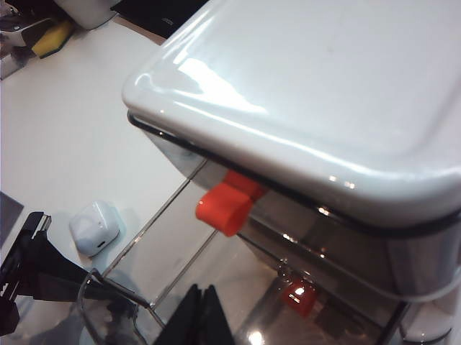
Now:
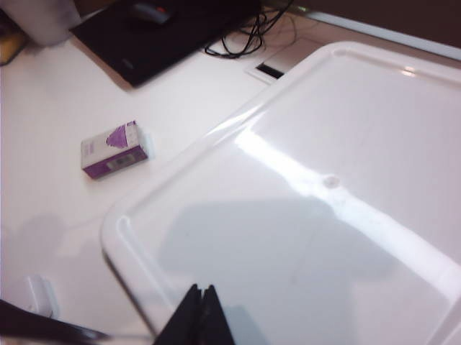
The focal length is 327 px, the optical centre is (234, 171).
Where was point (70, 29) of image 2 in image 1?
[111, 8]
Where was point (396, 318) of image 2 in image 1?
out of view
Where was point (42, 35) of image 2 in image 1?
[87, 18]
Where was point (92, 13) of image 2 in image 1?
out of view
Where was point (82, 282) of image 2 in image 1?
[144, 203]
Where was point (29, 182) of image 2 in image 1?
[89, 135]
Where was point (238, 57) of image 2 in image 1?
out of view
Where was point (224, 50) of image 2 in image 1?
out of view
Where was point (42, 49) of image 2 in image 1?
[88, 32]
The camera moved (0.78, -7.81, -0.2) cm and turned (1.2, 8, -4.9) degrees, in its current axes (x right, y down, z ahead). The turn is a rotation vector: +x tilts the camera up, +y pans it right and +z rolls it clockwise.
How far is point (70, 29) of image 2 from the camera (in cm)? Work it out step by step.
In image 1: (111, 8)
Lens distortion: small
Corrected for the turn = (111, 8) rotated by (-1.2, -8, 4.9) degrees = (73, -6)
Shift in y = -6 − 29 = -35 px
Pixels from centre = -6 − 171 = -177 px
Depth = (focal length × move down − pixels from centre × move ahead) / shift = (327 × (-7.81) − (-177) × (-0.2)) / (-35) = (-2553.87 − 35.4) / (-35) = -2589.27 / (-35) = 74.0 cm
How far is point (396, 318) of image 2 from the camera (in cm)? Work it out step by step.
In image 1: out of view, so can't triangulate
Estimated depth ≈ 20.6 cm
